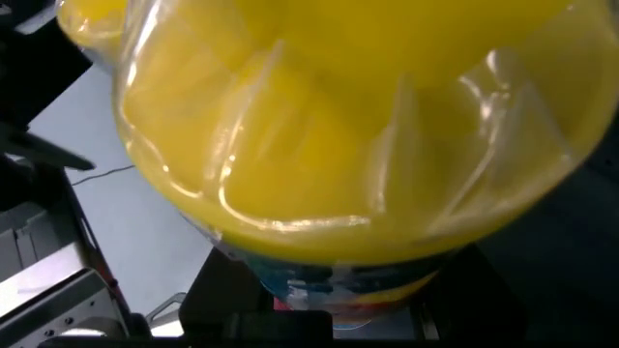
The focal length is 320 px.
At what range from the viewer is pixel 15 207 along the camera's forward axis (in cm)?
49.1

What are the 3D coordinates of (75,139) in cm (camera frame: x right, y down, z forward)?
(-126.9, -19.8, 174.6)

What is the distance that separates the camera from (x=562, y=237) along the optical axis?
0.274 meters

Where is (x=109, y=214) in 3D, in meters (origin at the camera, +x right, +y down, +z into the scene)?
(-0.937, 0.184, 1.513)

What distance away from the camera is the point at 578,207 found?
283 mm

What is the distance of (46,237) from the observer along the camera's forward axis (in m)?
0.478

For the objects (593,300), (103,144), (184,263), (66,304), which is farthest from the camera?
(103,144)

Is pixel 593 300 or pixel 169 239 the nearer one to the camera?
pixel 593 300

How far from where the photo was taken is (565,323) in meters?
0.244

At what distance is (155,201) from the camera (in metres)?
1.506

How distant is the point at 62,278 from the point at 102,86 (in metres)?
1.865

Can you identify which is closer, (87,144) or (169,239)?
(169,239)

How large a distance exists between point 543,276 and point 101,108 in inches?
84.95

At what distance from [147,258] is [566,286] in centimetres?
146.2

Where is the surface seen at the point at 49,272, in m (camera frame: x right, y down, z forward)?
(-0.364, 0.137, 0.451)

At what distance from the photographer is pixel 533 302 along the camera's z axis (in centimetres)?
25.5

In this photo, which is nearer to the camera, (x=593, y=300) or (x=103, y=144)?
(x=593, y=300)

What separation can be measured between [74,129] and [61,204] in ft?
5.230

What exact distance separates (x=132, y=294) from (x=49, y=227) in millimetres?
972

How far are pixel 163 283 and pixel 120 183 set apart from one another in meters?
0.602

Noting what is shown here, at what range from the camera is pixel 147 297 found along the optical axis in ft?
4.254

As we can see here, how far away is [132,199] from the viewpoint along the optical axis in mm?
1535

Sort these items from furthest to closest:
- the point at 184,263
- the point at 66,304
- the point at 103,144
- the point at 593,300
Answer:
the point at 103,144, the point at 184,263, the point at 66,304, the point at 593,300
